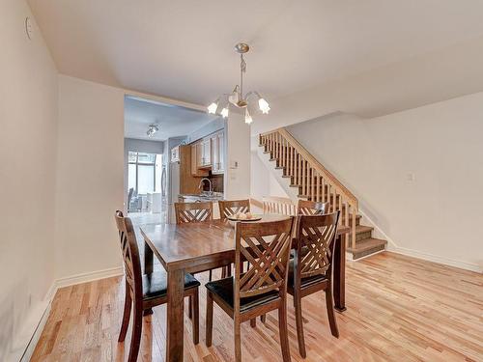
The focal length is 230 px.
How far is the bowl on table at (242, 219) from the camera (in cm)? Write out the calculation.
Edge pixels: (228, 221), (260, 215)
Actual size ≈ 29.9 cm
Size in the image = √((260 - 228)² + (221 - 215)²) = 33 px
Distance from the camera = focal length × actual size / size in the image = 230 × 29.9 / 33 = 208.4 cm
